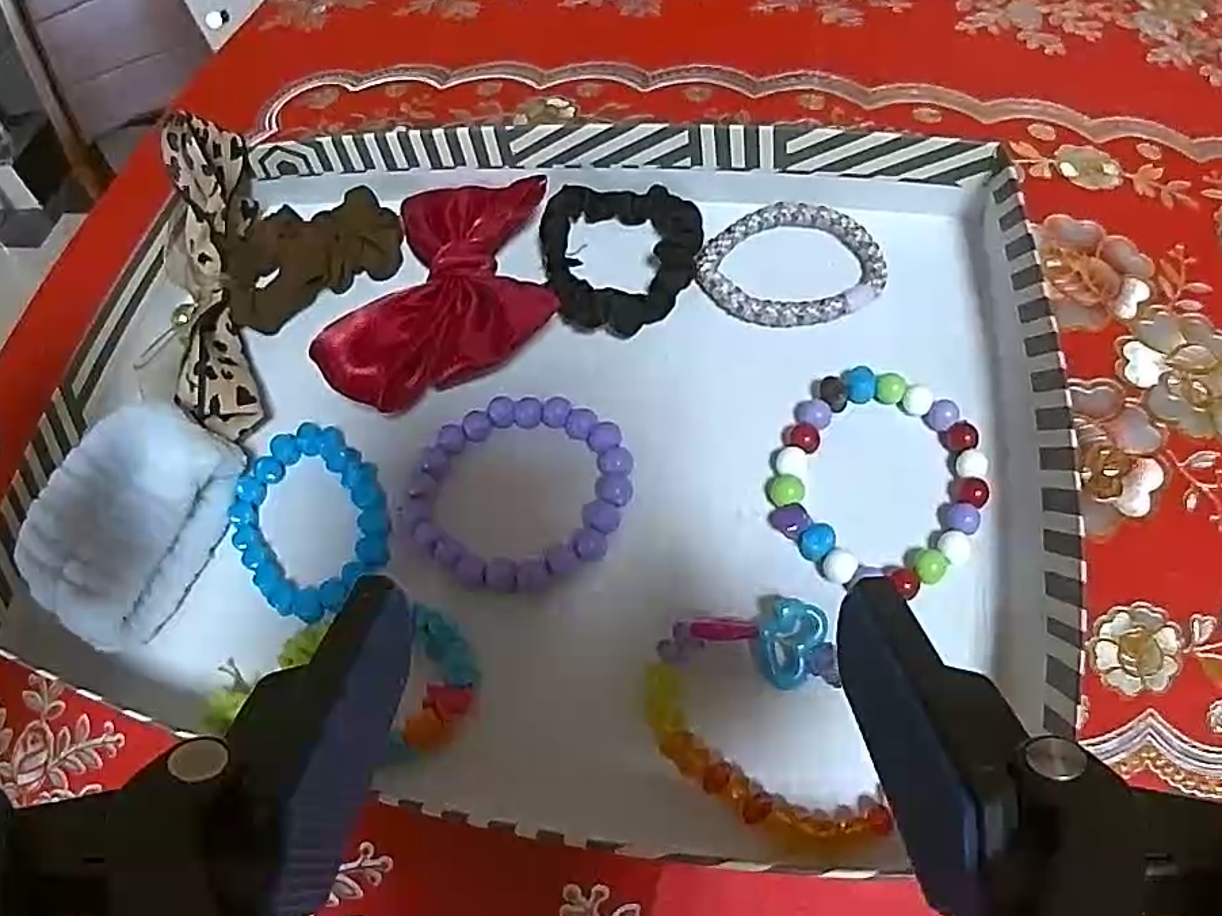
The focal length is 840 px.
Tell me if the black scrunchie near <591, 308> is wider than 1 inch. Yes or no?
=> Yes.
